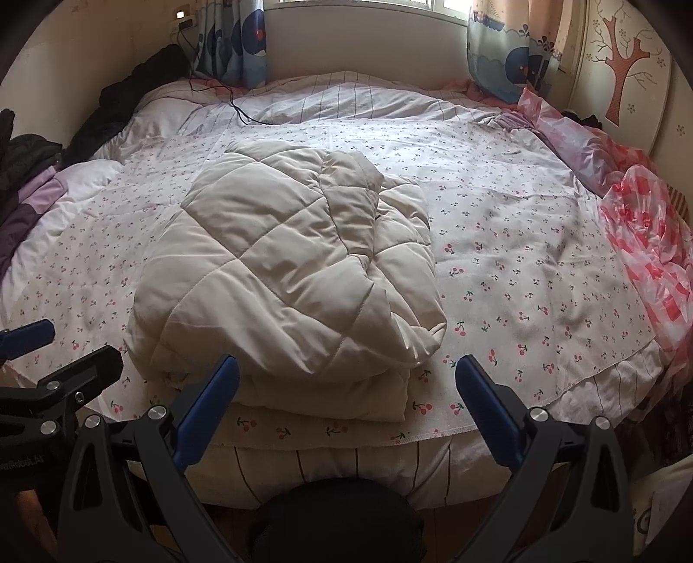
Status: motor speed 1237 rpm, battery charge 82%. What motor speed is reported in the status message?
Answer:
The reported motor speed is 1237 rpm.
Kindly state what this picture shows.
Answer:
The picture shows a bedroom in which a robotic gripper faces a bed with a puffy quilted item on it.
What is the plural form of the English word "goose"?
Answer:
Geese
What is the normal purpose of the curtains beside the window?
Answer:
Curtains are normally used to block light and provide privacy.
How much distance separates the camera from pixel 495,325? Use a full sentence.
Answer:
From the look of it, pixel 495,325 is 25.9 cm from the camera.
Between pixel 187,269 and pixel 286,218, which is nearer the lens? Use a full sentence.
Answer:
Checking pixel 286,218 against pixel 187,269, the one with less depth is pixel 187,269.
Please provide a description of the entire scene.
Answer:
A folded, cream-coloured quilted item rests on a bed covered with a white sheet bearing a small cherry print. Dark clothing lies along the left side, and a red and white checked plastic material lies along the right, with patterned curtains beside a window at the back. Dark gripper fingers with blue pads are visible in the foreground.
